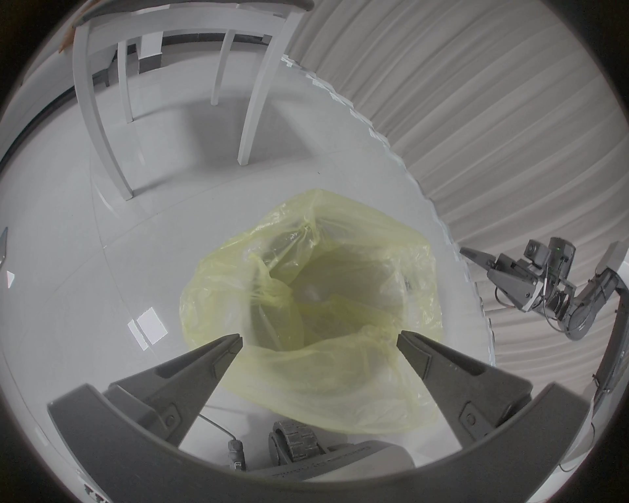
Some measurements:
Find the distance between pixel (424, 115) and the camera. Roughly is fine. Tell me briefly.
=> The z-distance from the camera to pixel (424, 115) is 754 mm.
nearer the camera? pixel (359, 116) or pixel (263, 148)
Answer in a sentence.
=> In this photo, of pixel (359, 116) and pixel (263, 148), the one closer to the camera is pixel (263, 148).
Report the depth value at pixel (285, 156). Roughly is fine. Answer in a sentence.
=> The distance from the camera to pixel (285, 156) comes out to 548 mm.
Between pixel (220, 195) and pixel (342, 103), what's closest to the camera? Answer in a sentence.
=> For pixel (220, 195) versus pixel (342, 103), closer to the camera is pixel (220, 195).
